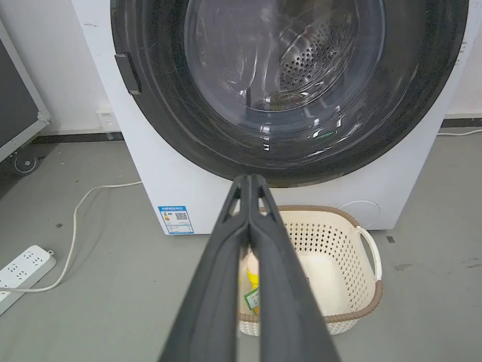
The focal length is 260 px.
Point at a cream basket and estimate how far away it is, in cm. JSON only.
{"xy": [326, 233], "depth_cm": 59.6}
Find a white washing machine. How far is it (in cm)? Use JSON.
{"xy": [285, 83], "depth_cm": 46.2}
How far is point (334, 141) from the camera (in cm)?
44.9
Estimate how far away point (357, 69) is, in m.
0.441
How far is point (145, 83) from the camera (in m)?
0.393
